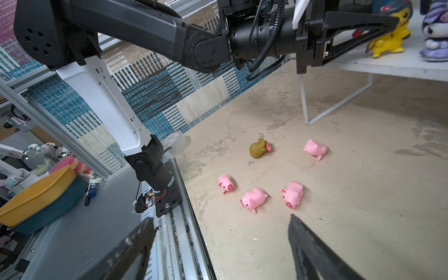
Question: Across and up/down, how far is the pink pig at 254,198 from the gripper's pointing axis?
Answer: right 6.4 cm, down 14.2 cm

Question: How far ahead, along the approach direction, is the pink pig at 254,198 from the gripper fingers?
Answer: 15.5 cm

